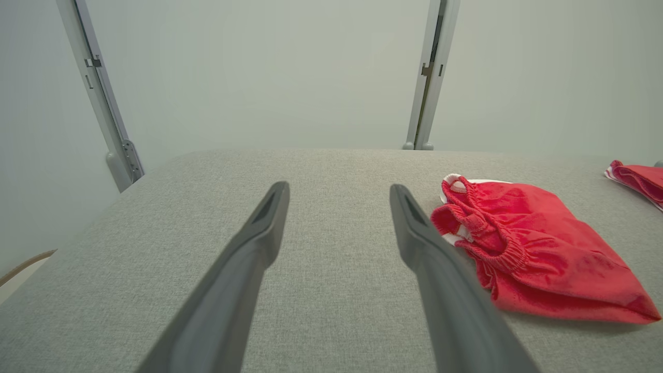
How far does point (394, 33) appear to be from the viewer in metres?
0.732

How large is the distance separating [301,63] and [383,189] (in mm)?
563

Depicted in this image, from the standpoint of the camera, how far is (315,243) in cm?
27.2

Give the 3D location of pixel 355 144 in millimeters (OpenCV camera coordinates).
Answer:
(86, -119, 892)

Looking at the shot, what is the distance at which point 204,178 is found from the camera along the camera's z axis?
0.393m

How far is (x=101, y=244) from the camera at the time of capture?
275 millimetres

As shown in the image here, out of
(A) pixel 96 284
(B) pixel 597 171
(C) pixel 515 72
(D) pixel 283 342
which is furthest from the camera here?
(C) pixel 515 72

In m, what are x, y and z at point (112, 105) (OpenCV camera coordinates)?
(-0.696, -0.231, 0.778)

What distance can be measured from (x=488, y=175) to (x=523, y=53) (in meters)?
0.609

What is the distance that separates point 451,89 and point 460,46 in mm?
123

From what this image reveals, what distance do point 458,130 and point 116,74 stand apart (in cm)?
111.4

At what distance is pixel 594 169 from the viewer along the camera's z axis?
0.467 meters

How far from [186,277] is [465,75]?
88.8 centimetres

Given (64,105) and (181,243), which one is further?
(64,105)

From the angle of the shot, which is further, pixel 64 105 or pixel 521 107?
pixel 521 107

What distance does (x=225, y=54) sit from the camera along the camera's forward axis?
73.6 centimetres

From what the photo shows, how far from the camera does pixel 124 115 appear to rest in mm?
803

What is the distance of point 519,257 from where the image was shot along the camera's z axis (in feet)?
0.661

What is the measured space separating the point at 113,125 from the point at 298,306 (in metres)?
0.938

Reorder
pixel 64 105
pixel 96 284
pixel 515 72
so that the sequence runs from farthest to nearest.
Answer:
pixel 515 72 → pixel 64 105 → pixel 96 284

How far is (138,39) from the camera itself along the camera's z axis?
700mm

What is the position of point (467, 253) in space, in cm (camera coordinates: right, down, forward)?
(13.6, 7.5, 25.0)

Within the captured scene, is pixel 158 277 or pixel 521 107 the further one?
pixel 521 107
